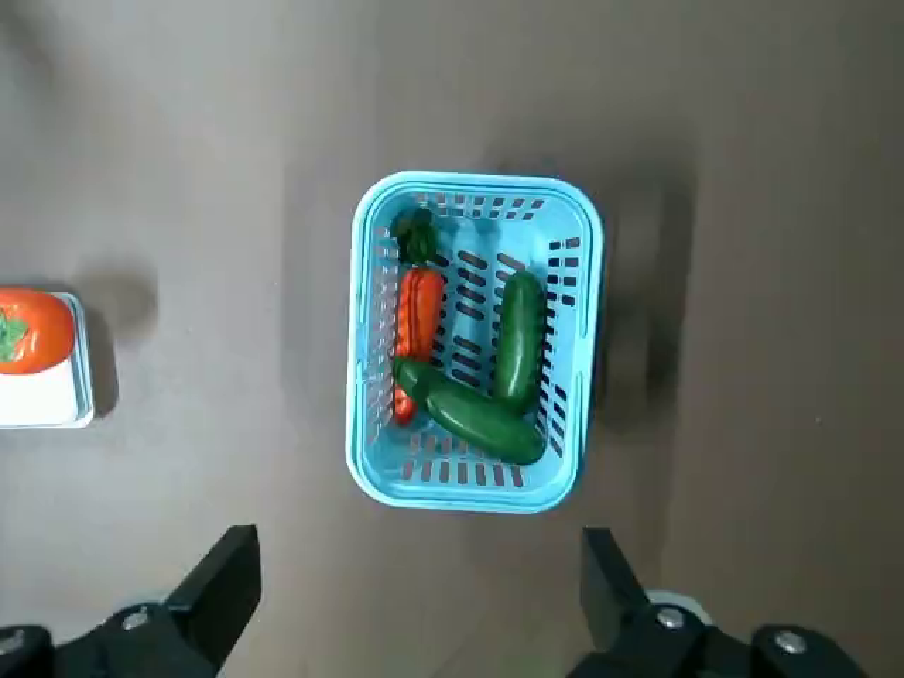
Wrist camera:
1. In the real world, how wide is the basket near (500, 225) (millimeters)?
198 millimeters
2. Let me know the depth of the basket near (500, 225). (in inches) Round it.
22 inches
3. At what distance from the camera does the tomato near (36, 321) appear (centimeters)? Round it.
51 centimeters
